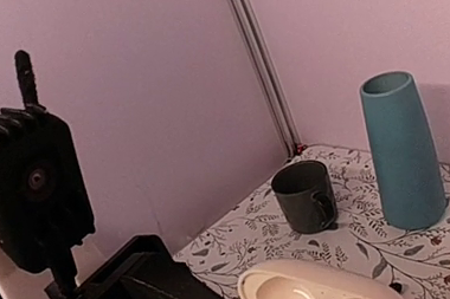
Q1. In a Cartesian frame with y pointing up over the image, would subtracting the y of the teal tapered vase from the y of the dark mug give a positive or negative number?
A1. negative

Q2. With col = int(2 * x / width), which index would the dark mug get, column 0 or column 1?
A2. column 1

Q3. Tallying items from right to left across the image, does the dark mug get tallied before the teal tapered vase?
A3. no

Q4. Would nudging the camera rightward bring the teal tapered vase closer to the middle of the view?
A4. yes

